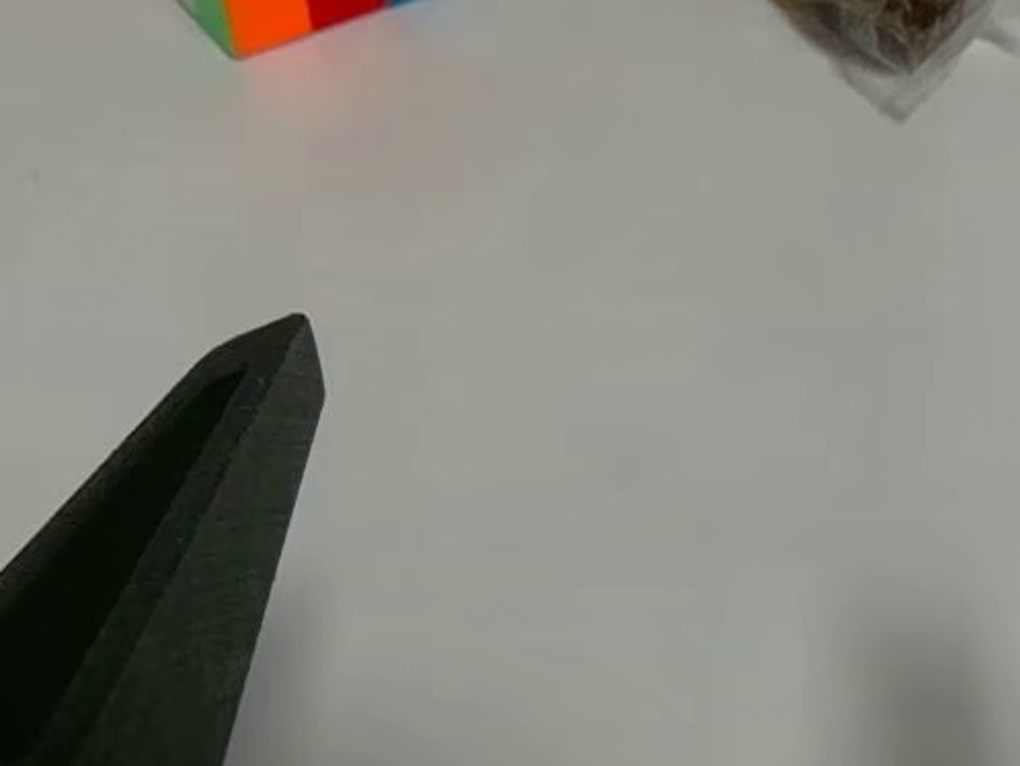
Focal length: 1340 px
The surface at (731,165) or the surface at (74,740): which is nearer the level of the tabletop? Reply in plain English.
It's the surface at (731,165).
